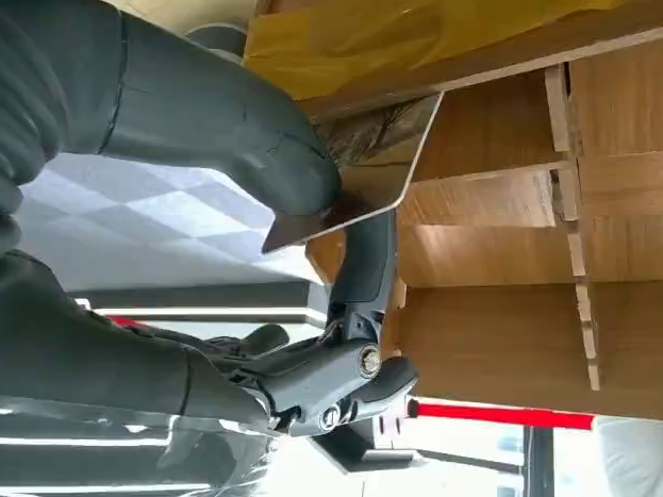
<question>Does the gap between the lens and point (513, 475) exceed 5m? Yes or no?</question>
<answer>No</answer>
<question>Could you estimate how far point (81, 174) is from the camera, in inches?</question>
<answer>Around 86.1in</answer>
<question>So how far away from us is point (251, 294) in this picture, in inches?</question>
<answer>Around 142.7in</answer>
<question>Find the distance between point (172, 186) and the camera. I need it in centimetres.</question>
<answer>Around 223.9cm</answer>
